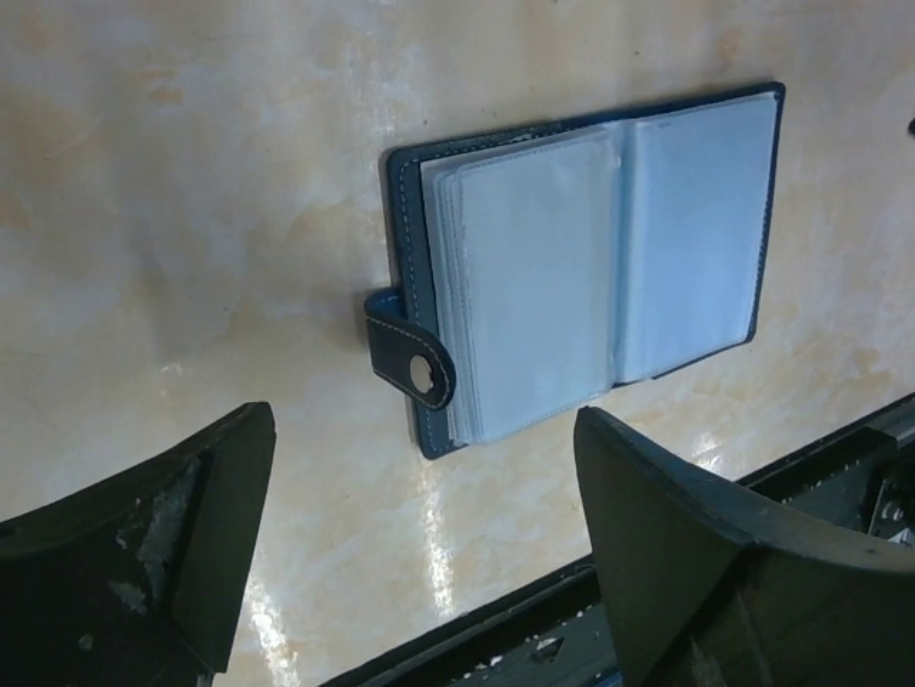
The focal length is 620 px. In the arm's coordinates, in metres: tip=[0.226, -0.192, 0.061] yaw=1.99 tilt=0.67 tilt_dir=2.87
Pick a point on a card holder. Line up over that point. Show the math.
Card holder: at (579, 225)
Spot straight below the gripper: (348, 355)
Offset right in the picture ≈ 0.074 m
Offset up in the picture ≈ 0.036 m
Picture right, in the arm's axes = (cos(yaw), sin(yaw)) = (cos(1.99), sin(1.99)) = (-0.407, 0.913)
Picture up, in the arm's axes = (-sin(yaw), cos(yaw)) = (-0.913, -0.407)
Move = offset right * picture right + offset up * picture up = 0.074 * (-0.407, 0.913) + 0.036 * (-0.913, -0.407) = (-0.063, 0.053) m
Target = tip + move = (0.226, -0.192) + (-0.063, 0.053) = (0.163, -0.139) m
Distance to move = sqrt((-0.063)^2 + 0.053^2) = 0.082 m
Lined up before the move (within 0.02 m)? 0.082 >= 0.02, so no
